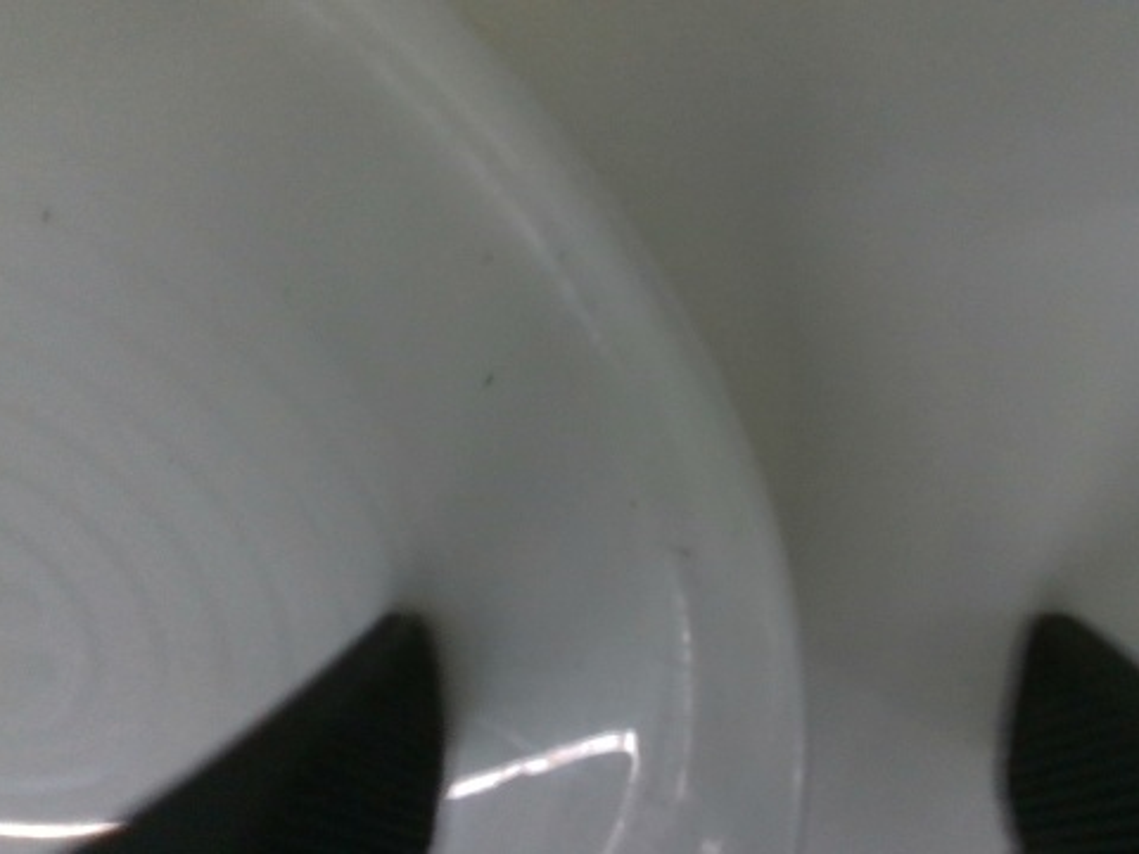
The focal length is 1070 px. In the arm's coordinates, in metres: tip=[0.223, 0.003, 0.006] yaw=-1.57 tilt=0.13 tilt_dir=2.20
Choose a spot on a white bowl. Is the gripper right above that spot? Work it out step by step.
White bowl: pixel (188, 475)
Spot straight below the gripper: (727, 681)
Gap right in the picture ≈ -0.056 m
Gap up in the picture ≈ 0.026 m
Picture right, in the arm's axes = (cos(yaw), sin(yaw)) = (cos(-1.57), sin(-1.57)) = (0.001, -1.000)
Picture up, in the arm's axes = (-sin(yaw), cos(yaw)) = (1.000, 0.001)
Move = gap right × picture right + gap up × picture up = -0.056 × (0.001, -1.000) + 0.026 × (1.000, 0.001) = (0.026, 0.056) m
Target = tip + move = (0.223, 0.003) + (0.026, 0.056) = (0.249, 0.059) m
Length of the move = √(0.026² + 0.056²) = 0.062 m
Lined up (within 0.02 m)? 0.062 ≥ 0.02, so no
